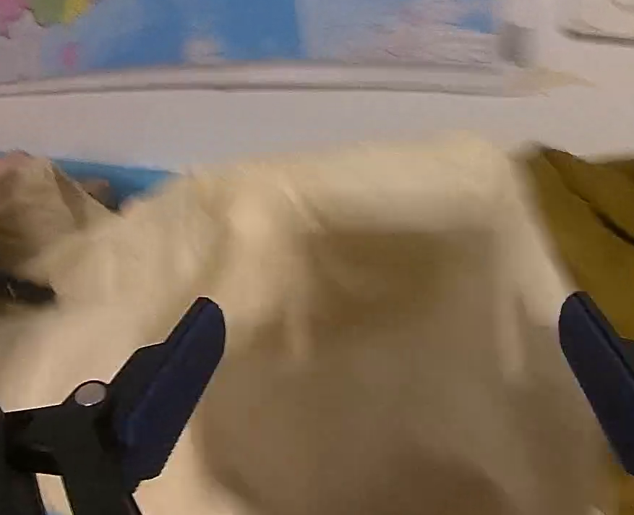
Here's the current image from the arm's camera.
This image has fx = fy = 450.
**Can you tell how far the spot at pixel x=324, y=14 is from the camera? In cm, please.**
28.2

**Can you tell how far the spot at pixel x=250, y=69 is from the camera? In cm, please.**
33.6

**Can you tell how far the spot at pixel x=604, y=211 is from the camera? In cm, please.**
23.6

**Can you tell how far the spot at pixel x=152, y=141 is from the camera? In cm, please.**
43.9

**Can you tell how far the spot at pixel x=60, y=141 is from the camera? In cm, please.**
50.8

